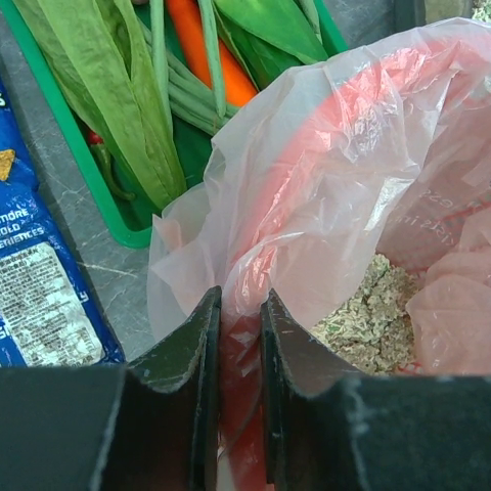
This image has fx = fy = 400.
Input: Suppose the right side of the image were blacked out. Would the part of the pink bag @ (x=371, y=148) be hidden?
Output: Yes.
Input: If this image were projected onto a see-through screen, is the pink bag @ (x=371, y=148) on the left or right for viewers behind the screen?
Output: Left.
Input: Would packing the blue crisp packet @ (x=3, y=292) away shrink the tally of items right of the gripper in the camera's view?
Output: No.
